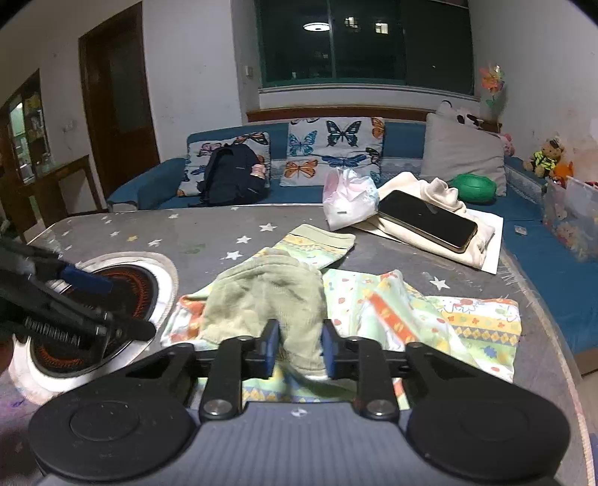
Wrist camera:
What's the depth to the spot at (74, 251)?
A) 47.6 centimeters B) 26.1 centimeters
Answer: A) 47.6 centimeters
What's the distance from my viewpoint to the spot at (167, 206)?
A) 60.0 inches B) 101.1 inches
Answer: A) 60.0 inches
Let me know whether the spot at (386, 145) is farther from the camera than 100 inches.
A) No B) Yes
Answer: A) No
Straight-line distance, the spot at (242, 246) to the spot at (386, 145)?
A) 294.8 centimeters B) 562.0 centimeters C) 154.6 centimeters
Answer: C) 154.6 centimeters
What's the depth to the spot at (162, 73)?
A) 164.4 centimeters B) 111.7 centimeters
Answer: A) 164.4 centimeters
